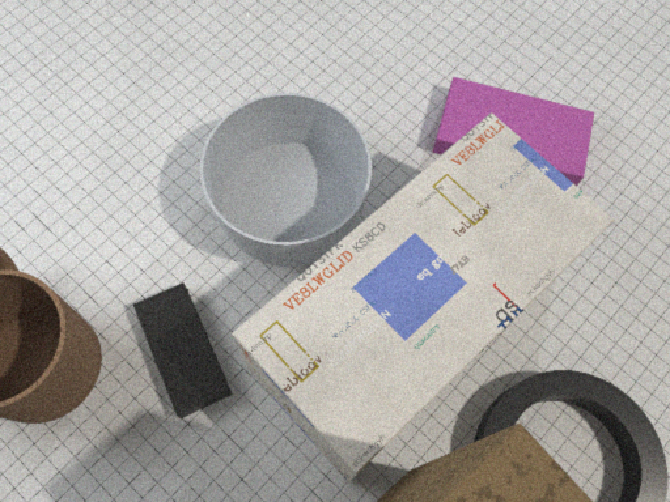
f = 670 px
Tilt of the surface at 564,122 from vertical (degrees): 90°
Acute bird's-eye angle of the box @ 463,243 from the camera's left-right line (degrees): 43°
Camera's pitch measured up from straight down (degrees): 21°
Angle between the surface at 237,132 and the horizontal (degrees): 85°
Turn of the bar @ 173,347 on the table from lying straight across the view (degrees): 64°
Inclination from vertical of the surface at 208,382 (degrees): 90°
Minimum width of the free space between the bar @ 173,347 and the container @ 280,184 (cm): 4 cm
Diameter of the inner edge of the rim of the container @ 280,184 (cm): 10 cm
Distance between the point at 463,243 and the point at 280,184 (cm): 16 cm
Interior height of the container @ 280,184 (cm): 5 cm
